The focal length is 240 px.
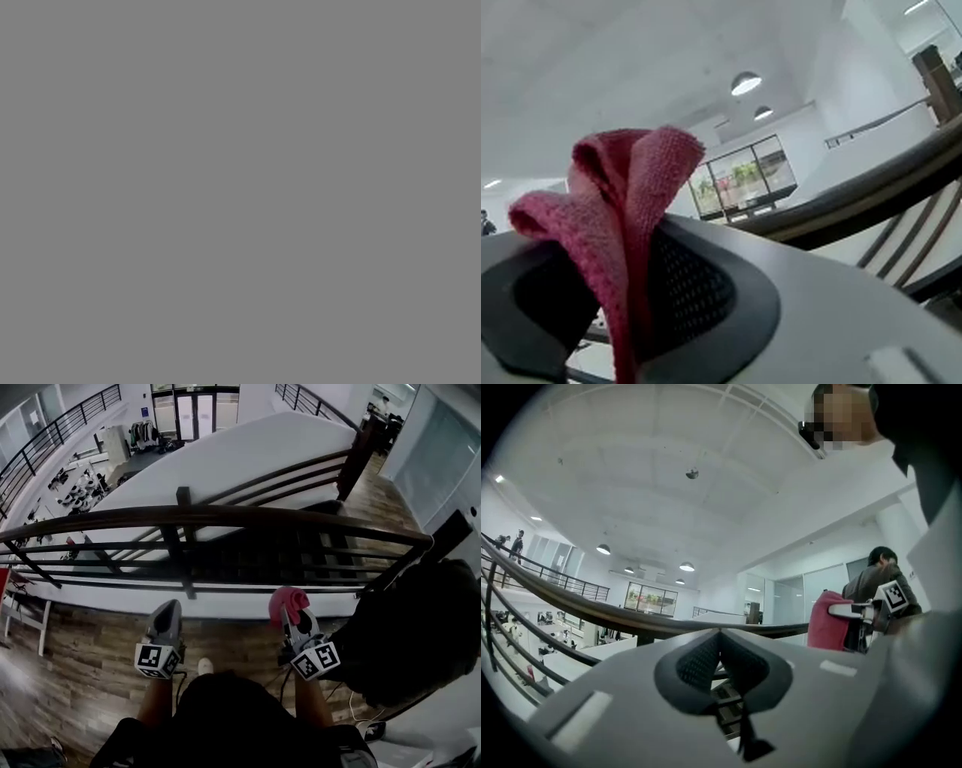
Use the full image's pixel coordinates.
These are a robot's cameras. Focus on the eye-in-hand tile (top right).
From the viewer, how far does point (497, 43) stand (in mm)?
1634

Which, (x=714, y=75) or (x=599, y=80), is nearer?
(x=599, y=80)

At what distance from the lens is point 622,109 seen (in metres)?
4.808

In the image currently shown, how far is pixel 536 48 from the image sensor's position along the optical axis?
2.052 meters

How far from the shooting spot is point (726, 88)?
5.568 m

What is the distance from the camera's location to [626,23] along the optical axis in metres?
2.397

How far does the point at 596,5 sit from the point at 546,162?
3.519 meters

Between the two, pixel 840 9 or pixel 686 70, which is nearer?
pixel 840 9

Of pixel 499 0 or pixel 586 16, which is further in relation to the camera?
pixel 586 16

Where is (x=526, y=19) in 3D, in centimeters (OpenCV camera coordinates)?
(-210.8, -180.3, 156.3)

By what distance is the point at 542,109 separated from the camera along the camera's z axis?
3515 millimetres

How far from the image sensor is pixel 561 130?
14.070ft

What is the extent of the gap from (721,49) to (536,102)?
372.3 centimetres

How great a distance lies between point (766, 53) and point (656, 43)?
2.635 meters

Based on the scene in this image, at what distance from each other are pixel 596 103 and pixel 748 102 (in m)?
3.935

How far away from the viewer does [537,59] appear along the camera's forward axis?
226.6cm

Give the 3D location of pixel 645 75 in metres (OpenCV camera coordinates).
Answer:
(-1.321, -2.092, 3.882)

